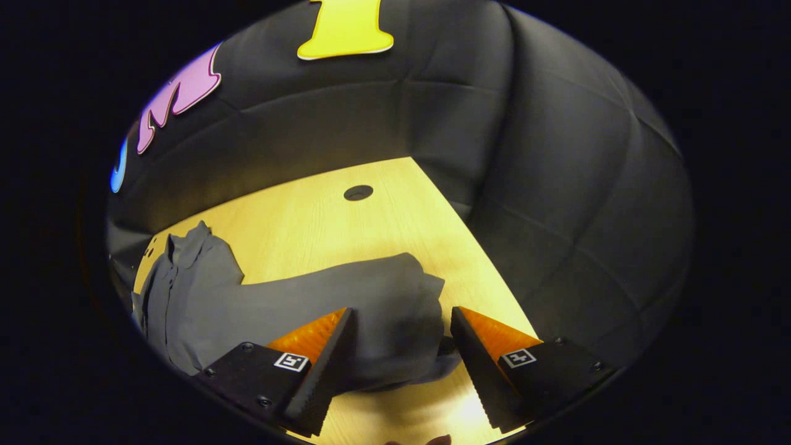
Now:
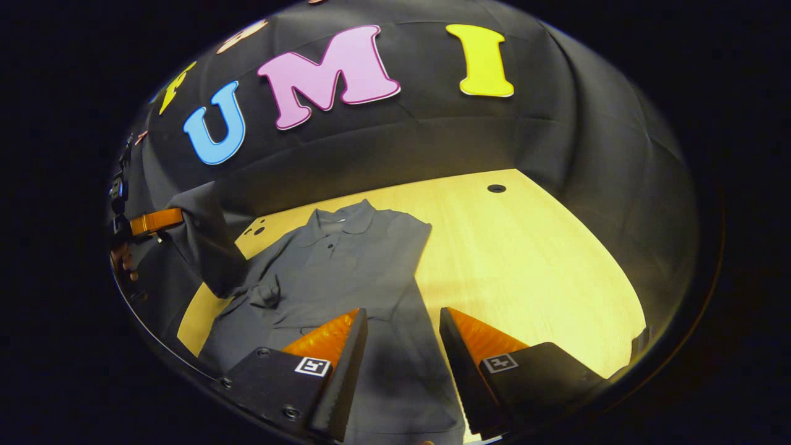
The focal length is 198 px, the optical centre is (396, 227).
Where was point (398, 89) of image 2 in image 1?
[218, 81]
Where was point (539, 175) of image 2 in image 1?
[446, 165]
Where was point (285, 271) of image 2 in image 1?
[156, 308]
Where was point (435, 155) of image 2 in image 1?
[272, 152]
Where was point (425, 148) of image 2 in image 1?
[256, 145]
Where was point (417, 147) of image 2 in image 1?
[246, 146]
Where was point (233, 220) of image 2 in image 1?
[141, 243]
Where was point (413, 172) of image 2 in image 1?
[252, 177]
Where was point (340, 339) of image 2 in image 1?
on the gripper
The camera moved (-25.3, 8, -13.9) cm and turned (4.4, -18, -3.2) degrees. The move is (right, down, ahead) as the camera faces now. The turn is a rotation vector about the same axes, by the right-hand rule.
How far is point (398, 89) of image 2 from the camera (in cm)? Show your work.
Same point in image 1: (218, 81)
Lens distortion: too large to triangulate
Depth ~ 37.2 cm
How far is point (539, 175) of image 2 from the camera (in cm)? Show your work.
Same point in image 1: (446, 165)
Lens distortion: too large to triangulate
Depth ~ 53.3 cm
